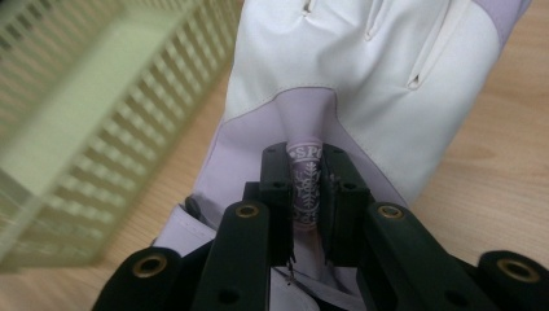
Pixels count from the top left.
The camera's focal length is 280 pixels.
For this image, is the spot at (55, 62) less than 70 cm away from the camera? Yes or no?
yes
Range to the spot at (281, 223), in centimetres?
8 cm
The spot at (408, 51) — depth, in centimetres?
10 cm
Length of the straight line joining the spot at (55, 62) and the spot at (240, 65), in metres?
0.32 m
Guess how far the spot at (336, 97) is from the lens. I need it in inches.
4 in
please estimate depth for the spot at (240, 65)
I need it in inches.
4 in
